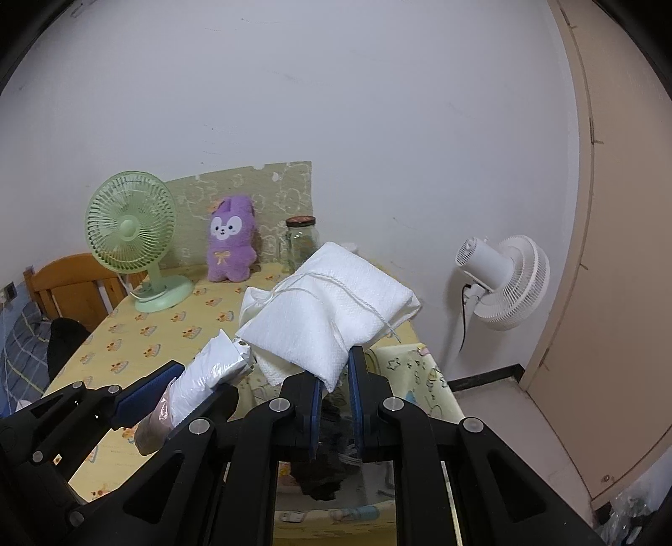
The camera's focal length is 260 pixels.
| 3D dist the white cloth pouch seen at [332, 311] to the patterned storage bin seen at [416, 378] | 0.167 metres |
| spatial distance the surface at [349, 263] to the surface at [362, 385] | 0.071 metres |
| farther one between the patterned storage bin seen at [416, 378] and the white cloth pouch seen at [332, 311] | the patterned storage bin |
| the surface at [380, 120] z distance from camera | 0.576 metres |
| the surface at [362, 385] distance to camera | 0.090 metres |
| sensor-to-surface at [349, 263] distance | 0.141 metres |
| point-to-point distance the surface at [235, 361]–the surface at [380, 120] | 0.689 metres |
